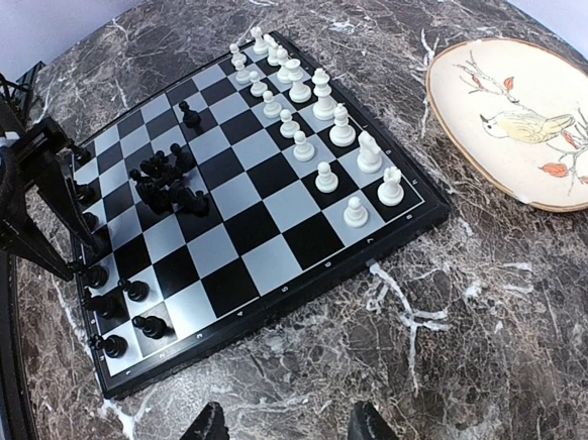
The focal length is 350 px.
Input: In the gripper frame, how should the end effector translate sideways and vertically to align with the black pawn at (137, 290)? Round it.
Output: Left 4 inches and down 2 inches.
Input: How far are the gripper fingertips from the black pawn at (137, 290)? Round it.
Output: About 7 inches.
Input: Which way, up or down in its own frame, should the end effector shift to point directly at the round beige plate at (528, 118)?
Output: Up.
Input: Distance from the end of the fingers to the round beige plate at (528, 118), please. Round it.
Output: About 12 inches.
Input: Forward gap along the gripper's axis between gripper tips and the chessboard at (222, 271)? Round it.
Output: About 6 inches.
